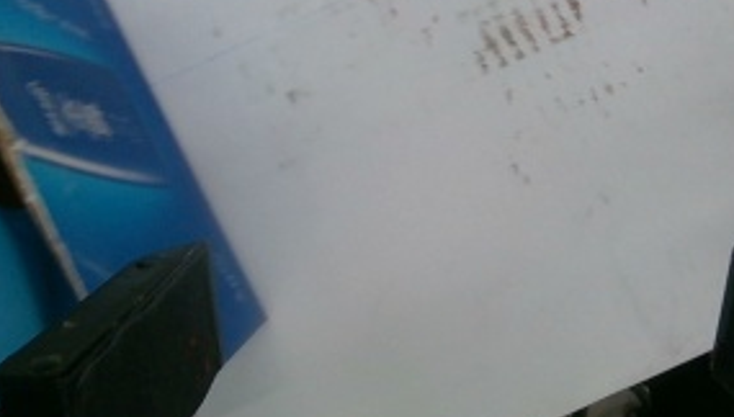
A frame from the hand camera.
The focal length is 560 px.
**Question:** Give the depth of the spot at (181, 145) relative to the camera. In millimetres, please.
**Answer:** 362 mm.

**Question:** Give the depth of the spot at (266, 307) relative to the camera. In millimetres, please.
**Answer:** 368 mm.

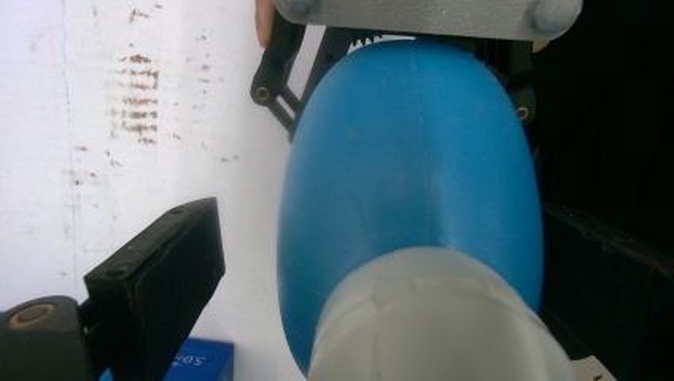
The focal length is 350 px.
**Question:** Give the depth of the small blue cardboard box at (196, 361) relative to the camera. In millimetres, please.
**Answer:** 332 mm.

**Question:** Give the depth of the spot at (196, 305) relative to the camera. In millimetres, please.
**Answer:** 86 mm.

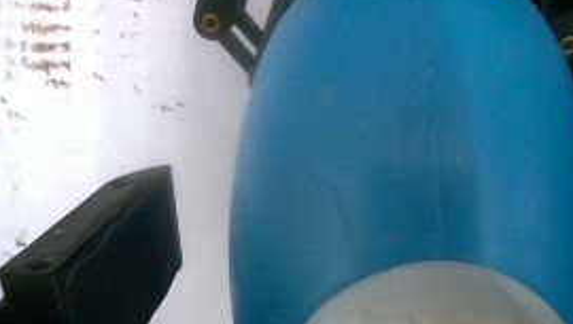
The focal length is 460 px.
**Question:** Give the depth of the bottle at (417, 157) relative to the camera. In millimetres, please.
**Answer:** 68 mm.

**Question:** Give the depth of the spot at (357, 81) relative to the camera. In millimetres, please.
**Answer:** 74 mm.

